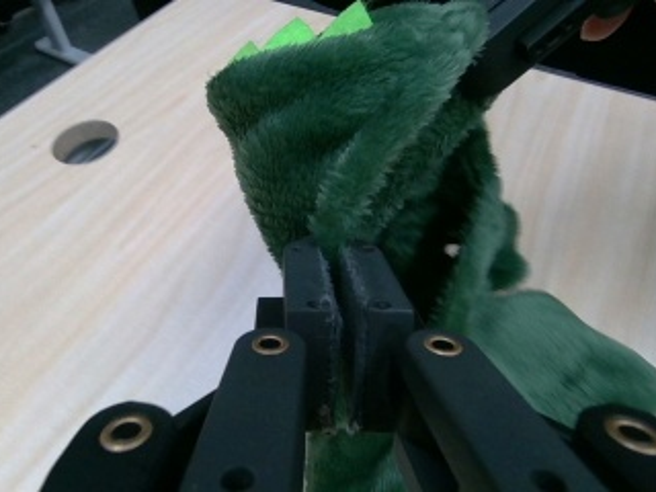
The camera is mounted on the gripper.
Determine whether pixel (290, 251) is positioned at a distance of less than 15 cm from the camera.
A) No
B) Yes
B)
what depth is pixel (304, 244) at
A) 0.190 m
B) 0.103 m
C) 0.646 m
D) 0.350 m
B)
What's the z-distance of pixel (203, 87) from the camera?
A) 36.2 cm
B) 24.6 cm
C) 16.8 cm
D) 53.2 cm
A)
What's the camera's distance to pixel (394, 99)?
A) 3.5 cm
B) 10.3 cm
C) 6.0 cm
B)
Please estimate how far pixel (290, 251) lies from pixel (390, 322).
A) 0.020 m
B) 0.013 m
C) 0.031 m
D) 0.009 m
C)
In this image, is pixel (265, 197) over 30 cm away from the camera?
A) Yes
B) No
B)
